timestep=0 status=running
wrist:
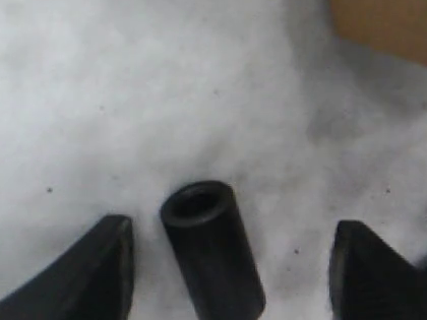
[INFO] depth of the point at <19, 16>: 9 cm
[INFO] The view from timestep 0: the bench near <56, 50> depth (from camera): 10 cm
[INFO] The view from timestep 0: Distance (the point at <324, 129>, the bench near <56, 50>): 7 cm
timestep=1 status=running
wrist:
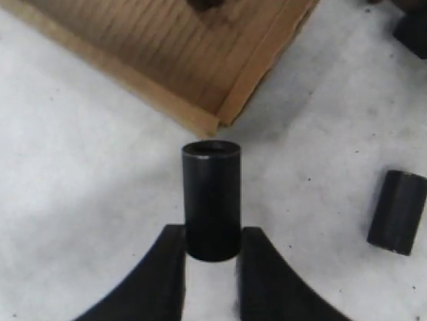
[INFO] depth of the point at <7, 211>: 15 cm
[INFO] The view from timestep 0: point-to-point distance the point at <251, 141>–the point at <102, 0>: 5 cm
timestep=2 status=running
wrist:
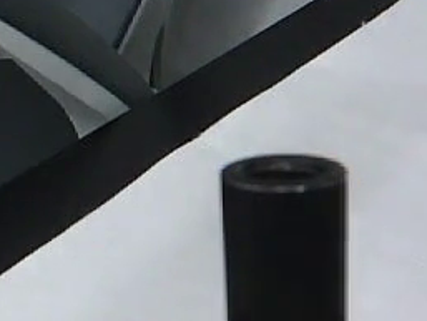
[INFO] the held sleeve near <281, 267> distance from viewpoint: 11 cm
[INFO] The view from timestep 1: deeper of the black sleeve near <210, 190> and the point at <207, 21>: the point at <207, 21>
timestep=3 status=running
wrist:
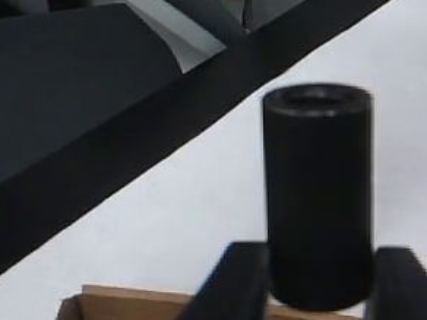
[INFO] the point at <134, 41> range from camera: 102 cm
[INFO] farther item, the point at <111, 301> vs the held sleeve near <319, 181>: the point at <111, 301>
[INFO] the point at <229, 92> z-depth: 54 cm
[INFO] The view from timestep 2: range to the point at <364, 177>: 54 cm
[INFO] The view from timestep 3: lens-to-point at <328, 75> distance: 55 cm
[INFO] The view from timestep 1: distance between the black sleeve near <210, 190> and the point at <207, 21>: 8 cm
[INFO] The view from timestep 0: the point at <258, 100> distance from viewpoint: 12 cm
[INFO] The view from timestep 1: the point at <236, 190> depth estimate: 11 cm
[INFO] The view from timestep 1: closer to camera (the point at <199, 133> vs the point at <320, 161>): the point at <199, 133>
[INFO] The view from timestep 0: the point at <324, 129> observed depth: 12 cm
